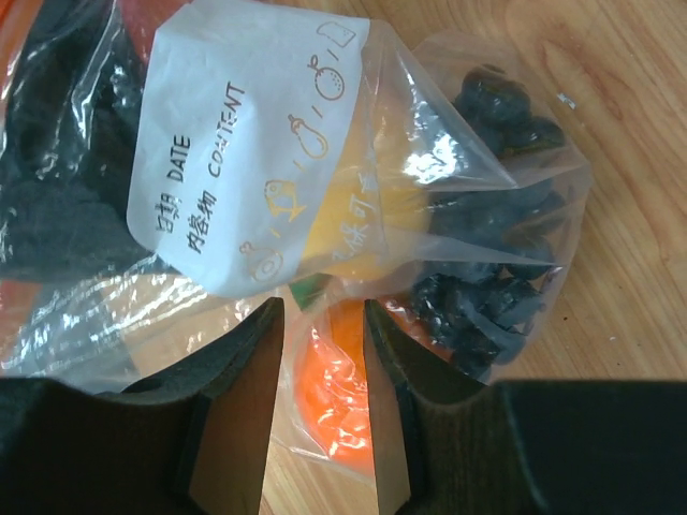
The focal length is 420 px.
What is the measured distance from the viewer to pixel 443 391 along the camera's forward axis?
2.82 inches

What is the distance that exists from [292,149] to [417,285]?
8.7 centimetres

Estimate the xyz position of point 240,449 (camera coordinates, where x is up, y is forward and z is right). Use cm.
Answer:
(-4.0, 8.5, -2.0)

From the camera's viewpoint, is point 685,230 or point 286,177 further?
point 685,230

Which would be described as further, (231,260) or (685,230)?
(685,230)

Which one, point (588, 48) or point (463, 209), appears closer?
point (463, 209)

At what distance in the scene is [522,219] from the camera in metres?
0.157

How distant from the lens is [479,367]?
16.8cm

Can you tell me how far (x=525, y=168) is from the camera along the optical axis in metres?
0.158

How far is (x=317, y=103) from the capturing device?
0.114 m

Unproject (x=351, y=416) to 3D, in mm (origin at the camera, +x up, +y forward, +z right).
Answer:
(-72, 186, 5)

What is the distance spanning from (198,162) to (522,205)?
115 millimetres

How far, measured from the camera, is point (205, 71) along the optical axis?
0.363ft

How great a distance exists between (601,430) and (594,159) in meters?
0.185

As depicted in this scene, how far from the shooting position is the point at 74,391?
3.8 cm

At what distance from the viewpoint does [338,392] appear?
0.184 metres

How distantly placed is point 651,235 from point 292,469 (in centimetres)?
25.1
